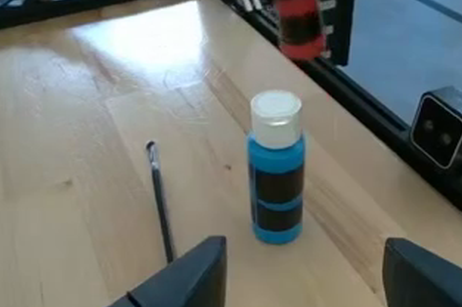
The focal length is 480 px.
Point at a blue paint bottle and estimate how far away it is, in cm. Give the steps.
Pixel: (276, 139)
Endpoints: (250, 167), (303, 167)
Apparent span = 303 - 250 = 53 px
Actual span ≈ 3.0 cm
Depth = focal length · actual span / apparent span = 480 · 3.0 / 53 = 27.2 cm
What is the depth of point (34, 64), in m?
0.49
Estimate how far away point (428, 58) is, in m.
2.05
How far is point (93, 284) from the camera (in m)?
0.29
